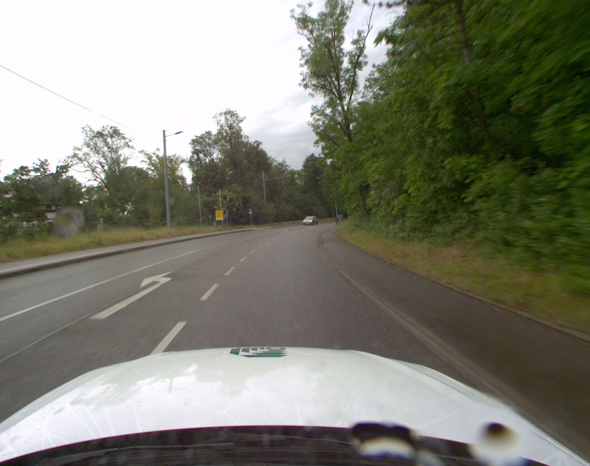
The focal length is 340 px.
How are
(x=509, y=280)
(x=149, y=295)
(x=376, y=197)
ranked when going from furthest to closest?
(x=376, y=197)
(x=149, y=295)
(x=509, y=280)

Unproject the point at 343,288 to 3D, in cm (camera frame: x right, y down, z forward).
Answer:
(96, 116, 749)

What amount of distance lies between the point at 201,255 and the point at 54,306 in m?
8.03

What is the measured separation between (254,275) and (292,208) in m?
71.4

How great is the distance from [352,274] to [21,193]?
43490 mm

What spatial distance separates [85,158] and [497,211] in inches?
2655

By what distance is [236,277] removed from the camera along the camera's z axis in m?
8.80

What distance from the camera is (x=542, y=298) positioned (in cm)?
478

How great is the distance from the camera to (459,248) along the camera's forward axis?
806 cm

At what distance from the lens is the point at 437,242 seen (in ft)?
31.3

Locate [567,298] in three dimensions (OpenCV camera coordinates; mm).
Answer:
(3032, 713, 4345)

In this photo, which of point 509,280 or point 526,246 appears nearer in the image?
point 509,280

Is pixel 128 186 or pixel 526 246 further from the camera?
pixel 128 186

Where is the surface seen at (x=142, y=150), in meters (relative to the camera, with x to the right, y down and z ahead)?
(-35.07, -18.70, 74.09)

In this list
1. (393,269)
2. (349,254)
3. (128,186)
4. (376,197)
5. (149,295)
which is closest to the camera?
(149,295)

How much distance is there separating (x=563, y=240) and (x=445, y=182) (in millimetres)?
4846

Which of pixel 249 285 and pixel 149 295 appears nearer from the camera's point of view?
pixel 149 295

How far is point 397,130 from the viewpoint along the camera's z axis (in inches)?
418

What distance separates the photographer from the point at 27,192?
36809 millimetres

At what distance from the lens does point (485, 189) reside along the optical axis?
8070 mm

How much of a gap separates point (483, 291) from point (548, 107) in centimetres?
312

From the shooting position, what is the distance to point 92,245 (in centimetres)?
1789

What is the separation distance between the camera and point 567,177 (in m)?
6.17
